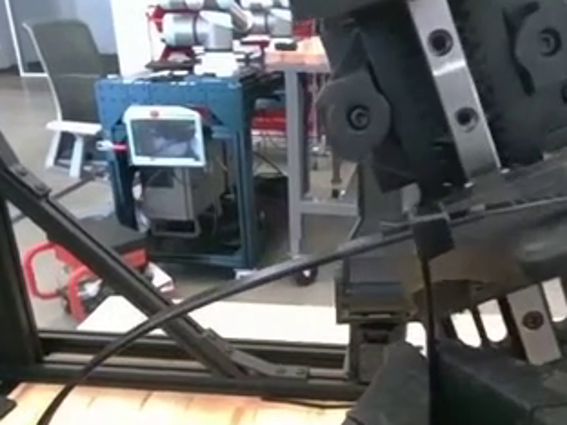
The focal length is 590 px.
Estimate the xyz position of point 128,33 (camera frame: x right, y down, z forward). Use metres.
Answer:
(-1.040, -1.219, 4.356)

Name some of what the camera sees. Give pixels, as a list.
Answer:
- thin black ziptie (244, 286)
- strap (424, 286)

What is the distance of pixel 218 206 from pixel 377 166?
2.552 m

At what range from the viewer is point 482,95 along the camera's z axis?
15.5 centimetres

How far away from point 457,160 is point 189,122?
226.7 cm

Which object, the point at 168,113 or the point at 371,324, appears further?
the point at 168,113

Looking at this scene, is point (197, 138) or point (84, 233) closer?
point (84, 233)

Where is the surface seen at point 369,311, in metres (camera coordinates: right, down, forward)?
(0.078, 0.088, 0.513)

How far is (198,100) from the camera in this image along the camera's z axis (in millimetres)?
2390

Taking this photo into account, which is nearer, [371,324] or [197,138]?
[371,324]

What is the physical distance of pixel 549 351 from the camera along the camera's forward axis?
161 millimetres

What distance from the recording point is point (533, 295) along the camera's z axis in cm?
16.0

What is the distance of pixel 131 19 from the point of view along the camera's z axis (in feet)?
14.299

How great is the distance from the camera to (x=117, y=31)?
436.4 centimetres

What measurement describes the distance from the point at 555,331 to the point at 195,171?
7.923 feet

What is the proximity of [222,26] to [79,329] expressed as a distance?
6.117ft

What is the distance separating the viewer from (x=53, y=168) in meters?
3.000

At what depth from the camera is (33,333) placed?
0.619 metres
